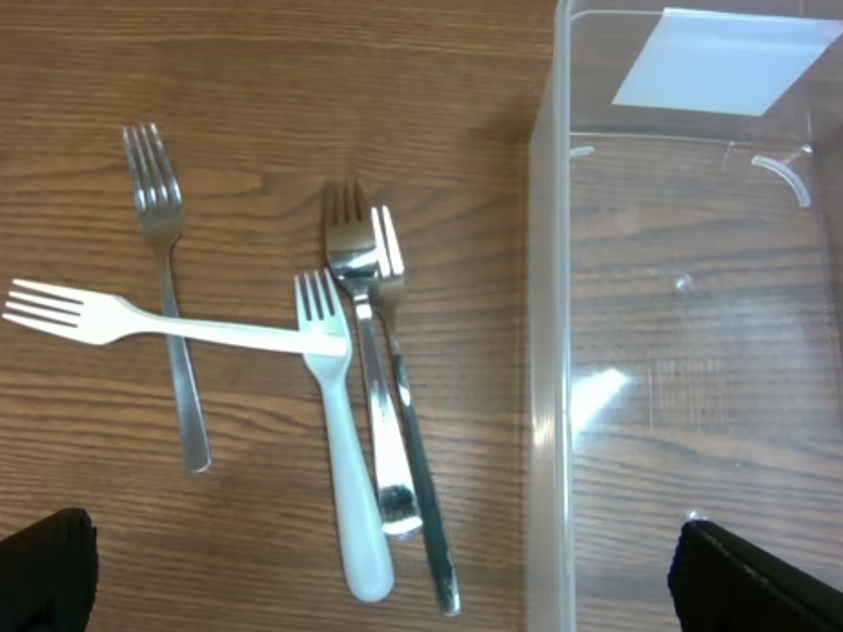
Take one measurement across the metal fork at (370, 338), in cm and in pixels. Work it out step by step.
Physical span ≈ 18.5 cm
Edge pixels: (339, 187), (411, 535)
Span in pixels = √((411 - 339)² + (535 - 187)²) = 355 px
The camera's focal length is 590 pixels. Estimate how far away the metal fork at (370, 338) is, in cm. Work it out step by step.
Depth = focal length × physical span / span in pixels = 590 × 18.5 / 355 = 30.7 cm
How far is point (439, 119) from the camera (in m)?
0.338
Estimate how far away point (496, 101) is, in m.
0.341
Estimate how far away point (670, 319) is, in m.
0.309
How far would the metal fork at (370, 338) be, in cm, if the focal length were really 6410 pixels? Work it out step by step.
Depth = focal length × physical span / span in pixels = 6410 × 18.5 / 355 = 334.0 cm
